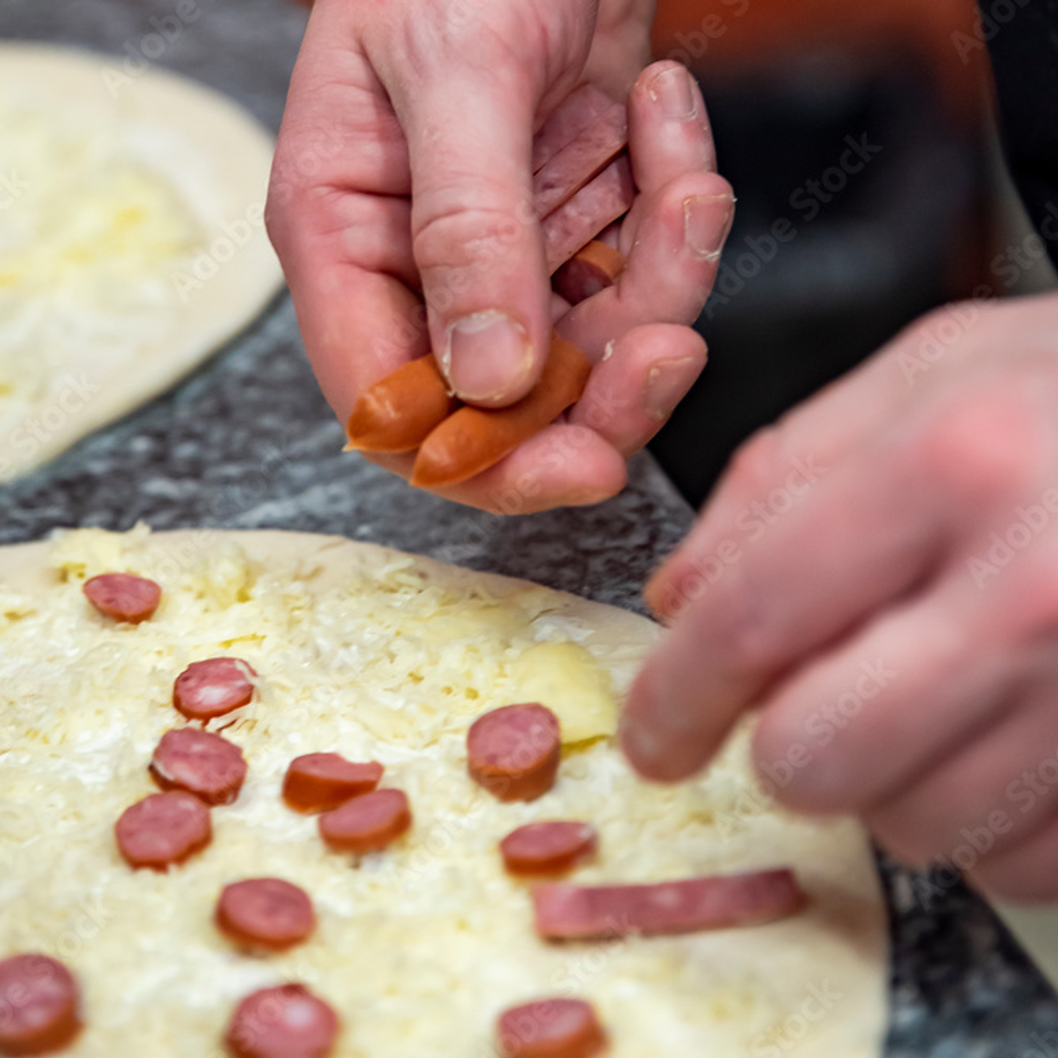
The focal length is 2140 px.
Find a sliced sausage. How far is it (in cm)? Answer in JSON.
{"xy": [665, 906], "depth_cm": 45.6}
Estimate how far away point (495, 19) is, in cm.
55.0
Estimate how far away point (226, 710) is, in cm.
52.0
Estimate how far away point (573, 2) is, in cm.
58.0
